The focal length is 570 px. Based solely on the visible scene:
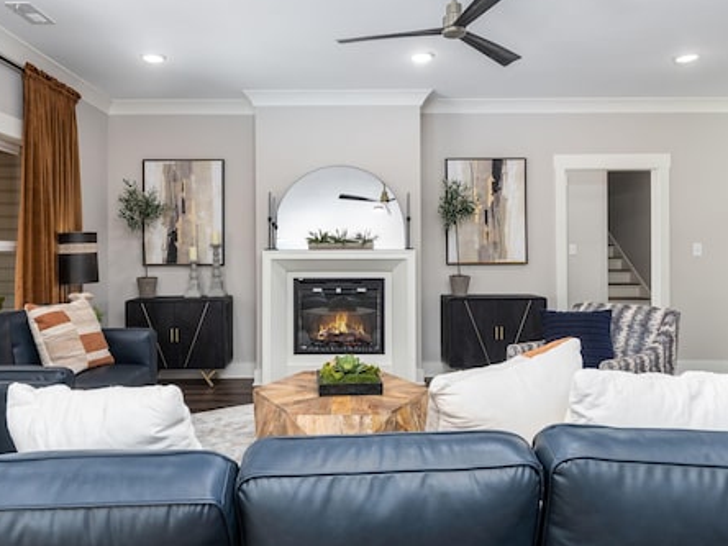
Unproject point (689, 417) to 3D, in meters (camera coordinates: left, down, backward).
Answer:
(-0.76, 0.34, -1.38)

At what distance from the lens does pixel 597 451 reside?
3.10 ft

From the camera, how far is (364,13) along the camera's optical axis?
324cm

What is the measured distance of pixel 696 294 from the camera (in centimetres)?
547

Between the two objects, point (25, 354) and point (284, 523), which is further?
point (25, 354)

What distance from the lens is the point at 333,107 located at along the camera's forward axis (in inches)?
197

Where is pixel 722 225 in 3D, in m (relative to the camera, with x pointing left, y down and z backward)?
(-3.36, -0.45, -5.45)

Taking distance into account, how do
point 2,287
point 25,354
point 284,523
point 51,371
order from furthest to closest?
point 2,287
point 25,354
point 51,371
point 284,523

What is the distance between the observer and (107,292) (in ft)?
17.1

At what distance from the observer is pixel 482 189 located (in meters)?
5.34

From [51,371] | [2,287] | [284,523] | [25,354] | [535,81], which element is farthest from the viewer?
[535,81]

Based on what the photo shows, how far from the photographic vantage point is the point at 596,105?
5.30 metres

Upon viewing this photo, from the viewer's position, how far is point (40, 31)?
347 cm

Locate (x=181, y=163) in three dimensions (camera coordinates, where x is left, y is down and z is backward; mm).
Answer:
(1709, -1028, -5221)

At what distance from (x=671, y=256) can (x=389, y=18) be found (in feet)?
12.2

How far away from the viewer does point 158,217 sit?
518 centimetres

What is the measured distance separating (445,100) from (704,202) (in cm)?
262

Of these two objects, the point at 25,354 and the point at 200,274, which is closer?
the point at 25,354

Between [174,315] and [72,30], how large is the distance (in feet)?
7.81

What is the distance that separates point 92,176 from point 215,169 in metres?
1.06

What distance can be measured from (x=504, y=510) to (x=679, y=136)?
216 inches

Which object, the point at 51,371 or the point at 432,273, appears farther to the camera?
the point at 432,273

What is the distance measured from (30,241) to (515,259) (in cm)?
401
